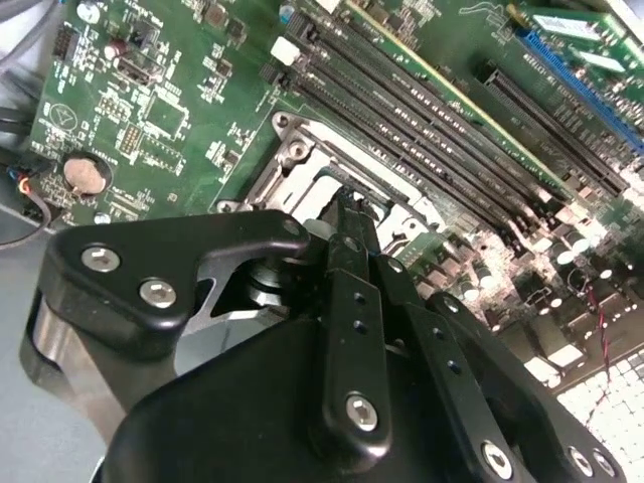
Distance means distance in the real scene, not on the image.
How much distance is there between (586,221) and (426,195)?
3.33 inches

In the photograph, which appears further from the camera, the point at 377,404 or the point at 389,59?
the point at 389,59

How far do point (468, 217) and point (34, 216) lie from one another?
0.739ft

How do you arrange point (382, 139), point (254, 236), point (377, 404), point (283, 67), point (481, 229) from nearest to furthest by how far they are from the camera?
point (377, 404) → point (254, 236) → point (283, 67) → point (382, 139) → point (481, 229)

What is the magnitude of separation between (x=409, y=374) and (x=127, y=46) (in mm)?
163

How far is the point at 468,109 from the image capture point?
14.6 centimetres

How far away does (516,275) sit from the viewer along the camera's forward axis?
0.225 meters

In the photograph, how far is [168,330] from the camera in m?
0.067

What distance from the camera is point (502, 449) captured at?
0.218 feet

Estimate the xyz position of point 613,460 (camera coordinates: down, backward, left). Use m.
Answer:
(0.045, -0.080, -0.059)

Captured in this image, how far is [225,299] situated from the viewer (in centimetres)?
10.5

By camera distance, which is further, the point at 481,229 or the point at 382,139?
the point at 481,229

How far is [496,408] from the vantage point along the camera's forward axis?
93 millimetres

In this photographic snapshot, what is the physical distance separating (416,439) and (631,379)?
0.195m

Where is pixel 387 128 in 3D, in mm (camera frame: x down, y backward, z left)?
(-50, -179, -30)

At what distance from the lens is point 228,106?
0.585 feet

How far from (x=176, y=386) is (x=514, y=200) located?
185mm

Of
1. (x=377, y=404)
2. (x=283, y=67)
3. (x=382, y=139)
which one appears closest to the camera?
(x=377, y=404)

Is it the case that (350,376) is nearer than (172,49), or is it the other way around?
(350,376)

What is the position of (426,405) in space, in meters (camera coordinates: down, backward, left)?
(0.032, -0.077, -0.020)

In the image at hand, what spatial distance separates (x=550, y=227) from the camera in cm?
18.7

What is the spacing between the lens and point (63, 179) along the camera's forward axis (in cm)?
20.3
